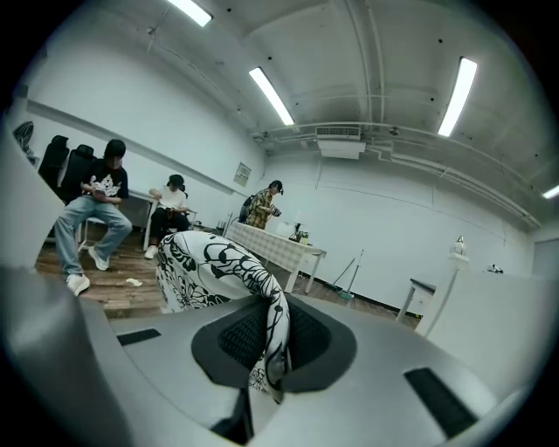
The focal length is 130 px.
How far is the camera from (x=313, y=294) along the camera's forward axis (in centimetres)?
196.9

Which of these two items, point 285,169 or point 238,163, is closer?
point 238,163

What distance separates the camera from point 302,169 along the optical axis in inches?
131.75

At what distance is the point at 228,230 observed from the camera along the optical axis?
1677 millimetres

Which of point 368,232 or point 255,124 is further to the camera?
point 255,124

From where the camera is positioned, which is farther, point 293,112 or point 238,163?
point 238,163

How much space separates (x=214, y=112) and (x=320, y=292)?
426.6 centimetres

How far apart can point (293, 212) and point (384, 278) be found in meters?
2.49

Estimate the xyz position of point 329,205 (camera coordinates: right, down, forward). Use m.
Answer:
(1.155, -0.469, 2.850)

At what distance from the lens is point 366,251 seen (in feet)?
7.60

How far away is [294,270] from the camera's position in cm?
113.1

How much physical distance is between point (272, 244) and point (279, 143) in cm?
331.8

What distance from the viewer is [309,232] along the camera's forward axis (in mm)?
2983

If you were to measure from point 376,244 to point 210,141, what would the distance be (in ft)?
13.39

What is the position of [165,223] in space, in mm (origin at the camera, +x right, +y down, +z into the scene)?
(-1650, -34, 1561)

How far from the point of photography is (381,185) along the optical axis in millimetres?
2343

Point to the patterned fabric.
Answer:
[210, 266]

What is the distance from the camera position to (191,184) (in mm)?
2424
